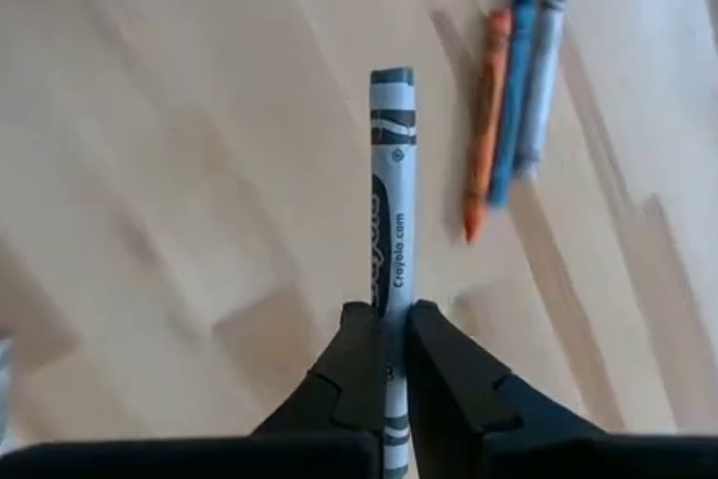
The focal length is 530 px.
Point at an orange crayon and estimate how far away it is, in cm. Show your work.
Pixel: (500, 17)
Endpoints: (469, 242), (502, 9)
Span in pixels = √((502 - 469)² + (242 - 9)²) = 235 px
True span ≈ 9.0 cm
Depth = focal length × true span / span in pixels = 530 × 9.0 / 235 = 20.3 cm
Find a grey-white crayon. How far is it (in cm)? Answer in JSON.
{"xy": [392, 100], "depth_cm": 9.1}
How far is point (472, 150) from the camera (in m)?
0.213
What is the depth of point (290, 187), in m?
0.203
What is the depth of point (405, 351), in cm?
9.2
